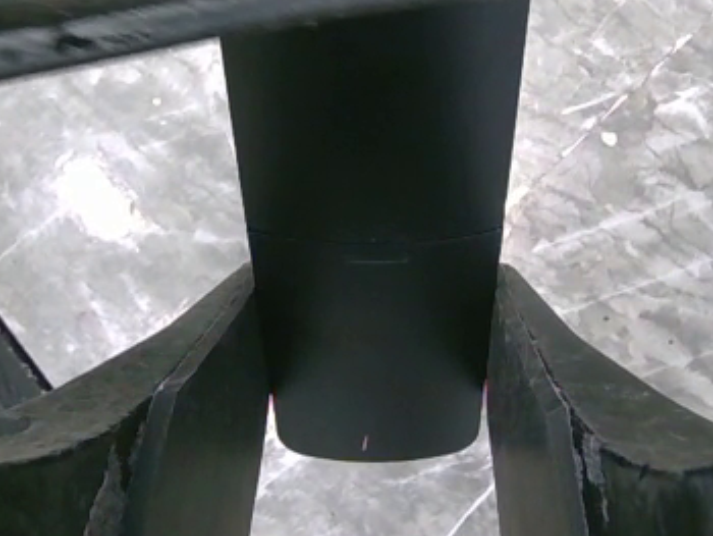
Prompt: What is the distance between the camera and the spot at (x=390, y=141) in metres? Just the number.
Response: 0.110

Prompt: distance from camera to the remote control located at (x=371, y=208) in metres? Just the number.
Response: 0.117

Prompt: Along the viewing direction, how far away is the spot at (x=341, y=121) in metres? Just the number.
Response: 0.108

Prompt: What is the depth value of the spot at (x=351, y=125) in metres? Just the number.
Response: 0.109

Prompt: camera to the spot at (x=577, y=139) distance pls
Answer in metres. Just the number.
Response: 0.345

Prompt: Which has the lower depth value, the spot at (x=35, y=422) or the spot at (x=532, y=280)?
Response: spot at (x=35, y=422)

Prompt: How far into the scene is the spot at (x=5, y=96), counting from the camera in metres? Just the number.
Response: 0.391

